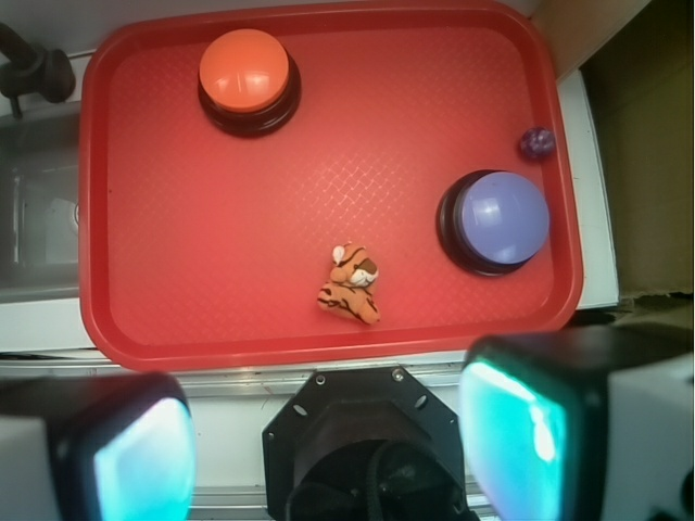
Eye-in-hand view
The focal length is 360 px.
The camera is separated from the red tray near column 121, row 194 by 28.9 centimetres.
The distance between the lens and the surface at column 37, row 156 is 29.1 centimetres.
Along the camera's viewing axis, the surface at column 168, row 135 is 29.4 centimetres out.
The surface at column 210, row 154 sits 29.4 centimetres from the camera.
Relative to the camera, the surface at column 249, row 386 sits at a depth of 28.2 centimetres.
